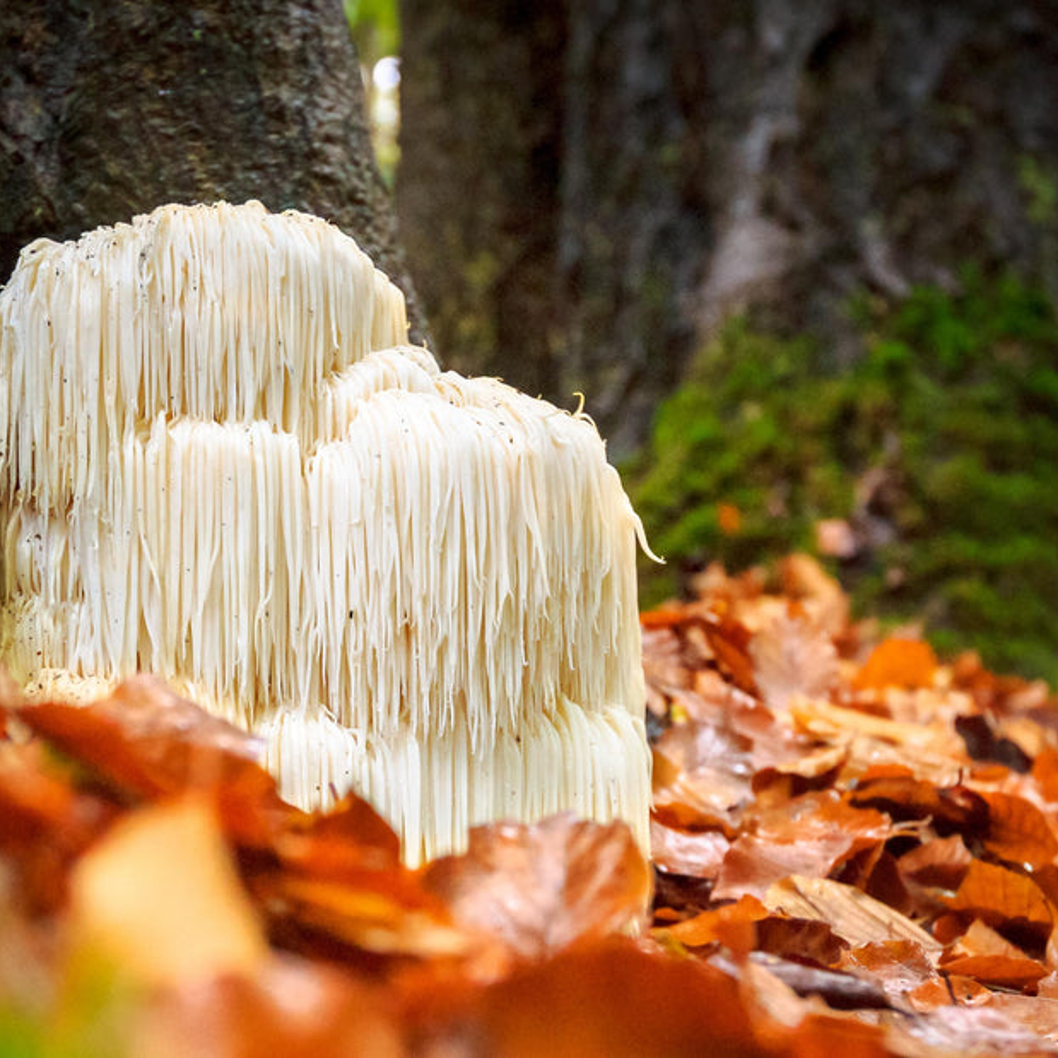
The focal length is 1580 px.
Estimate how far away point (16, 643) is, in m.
0.553
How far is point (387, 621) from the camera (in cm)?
51.9
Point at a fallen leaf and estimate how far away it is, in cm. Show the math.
Location: (544, 884)
Endpoints: (426, 886), (648, 881)
Span in the image = √((648 - 426)² + (886 - 881)²) = 222 px
True span ≈ 5.9 cm
Depth = focal length × true span / span in the image = 1580 × 5.9 / 222 = 42.0 cm
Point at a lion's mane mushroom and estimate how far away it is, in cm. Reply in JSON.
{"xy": [310, 525], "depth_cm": 52.4}
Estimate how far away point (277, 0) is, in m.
0.761
